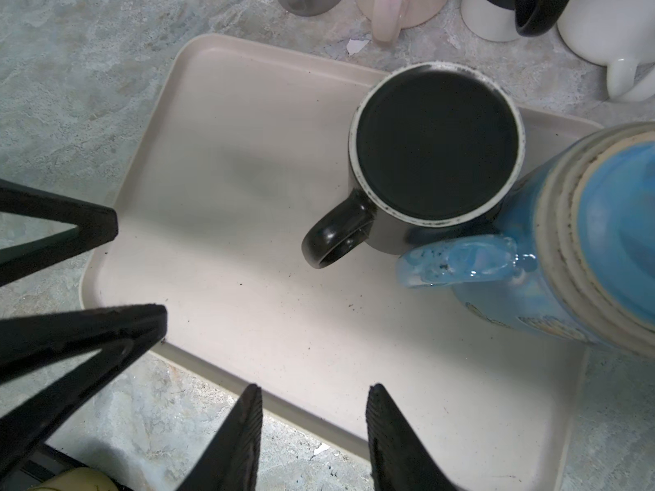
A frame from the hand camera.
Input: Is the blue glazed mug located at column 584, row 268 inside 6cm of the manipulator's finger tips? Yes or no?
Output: no
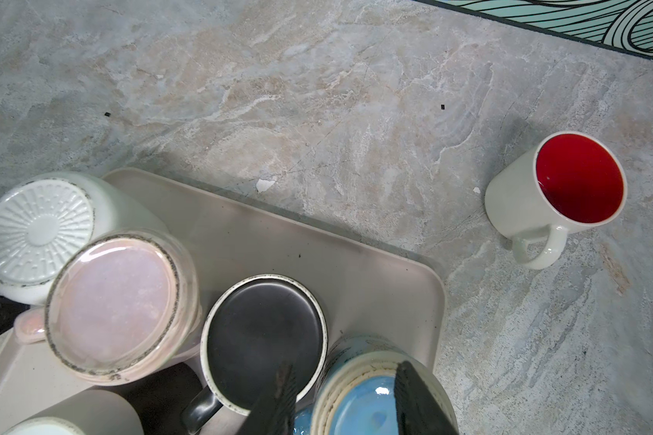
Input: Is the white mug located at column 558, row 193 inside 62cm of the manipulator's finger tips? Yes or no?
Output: yes
